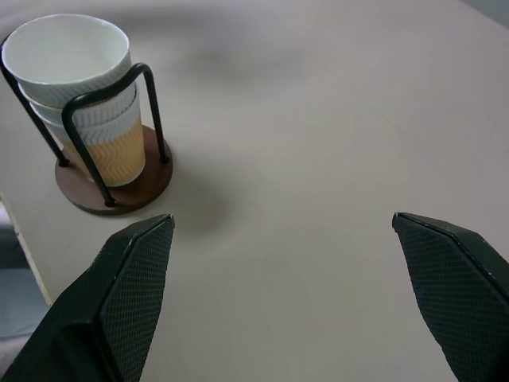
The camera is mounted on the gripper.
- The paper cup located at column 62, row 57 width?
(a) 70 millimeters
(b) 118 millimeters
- a
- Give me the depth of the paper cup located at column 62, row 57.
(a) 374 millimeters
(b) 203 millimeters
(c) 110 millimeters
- b
